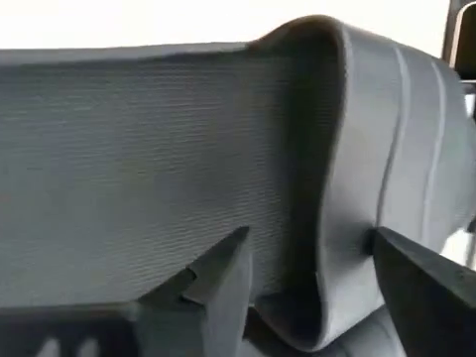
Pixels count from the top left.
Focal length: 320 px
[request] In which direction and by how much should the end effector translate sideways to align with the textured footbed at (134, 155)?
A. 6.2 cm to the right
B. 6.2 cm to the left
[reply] B.
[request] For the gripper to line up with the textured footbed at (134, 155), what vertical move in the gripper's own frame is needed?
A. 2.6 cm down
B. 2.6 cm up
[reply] B.
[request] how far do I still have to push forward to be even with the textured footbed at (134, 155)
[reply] 1.1 cm
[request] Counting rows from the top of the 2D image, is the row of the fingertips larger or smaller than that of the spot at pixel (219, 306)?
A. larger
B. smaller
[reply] B.
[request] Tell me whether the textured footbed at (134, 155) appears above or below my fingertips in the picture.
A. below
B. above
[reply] B.
